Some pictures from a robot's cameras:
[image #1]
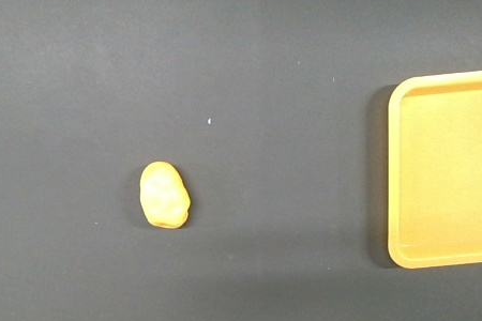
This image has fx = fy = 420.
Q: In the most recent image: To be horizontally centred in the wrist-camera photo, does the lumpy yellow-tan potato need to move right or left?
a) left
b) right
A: b) right
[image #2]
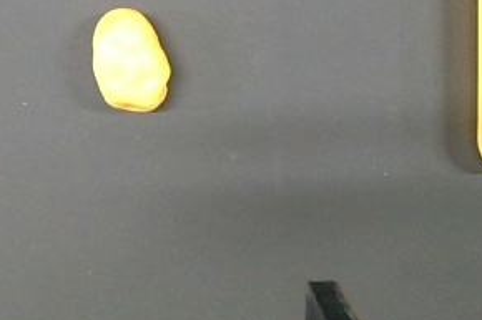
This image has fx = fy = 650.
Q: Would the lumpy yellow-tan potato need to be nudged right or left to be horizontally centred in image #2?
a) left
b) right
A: b) right
